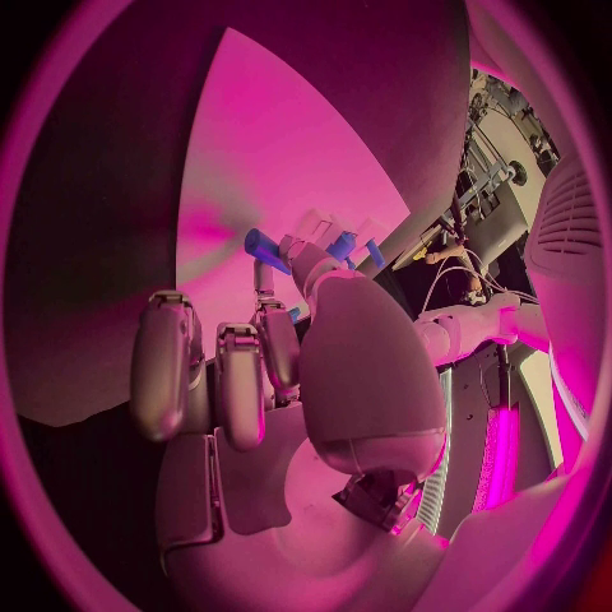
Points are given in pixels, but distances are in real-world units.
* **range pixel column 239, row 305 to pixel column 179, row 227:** 14 centimeters
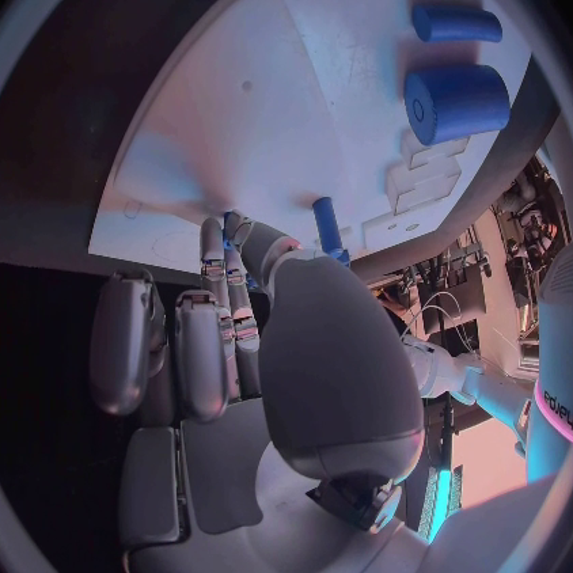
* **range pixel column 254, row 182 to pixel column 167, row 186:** 6 centimeters
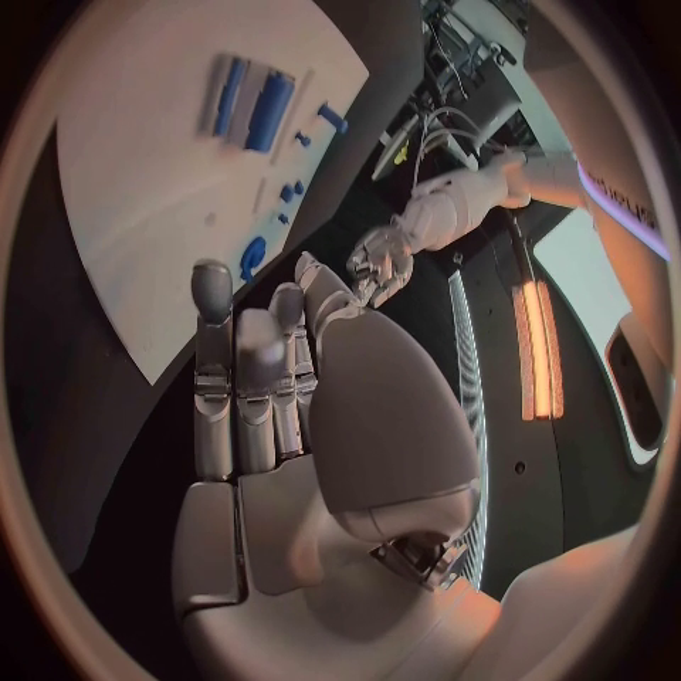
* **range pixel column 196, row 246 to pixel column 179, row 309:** 8 centimeters
